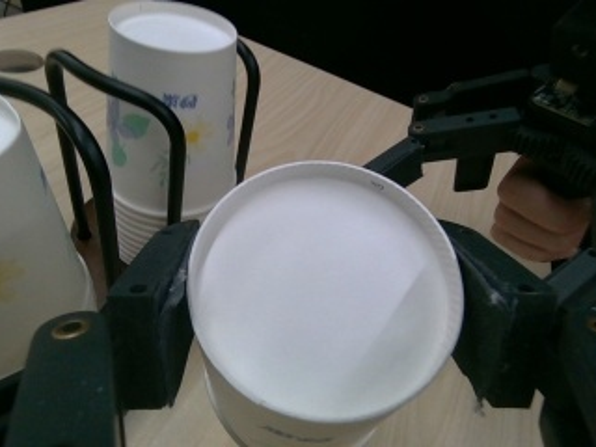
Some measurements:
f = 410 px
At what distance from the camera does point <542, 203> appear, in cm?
20.7 cm.

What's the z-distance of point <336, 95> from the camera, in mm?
481 mm.

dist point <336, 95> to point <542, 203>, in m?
0.317 m.

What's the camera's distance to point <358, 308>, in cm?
7.9 cm.

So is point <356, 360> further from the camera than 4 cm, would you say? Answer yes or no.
Yes.

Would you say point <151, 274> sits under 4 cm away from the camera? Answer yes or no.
No.

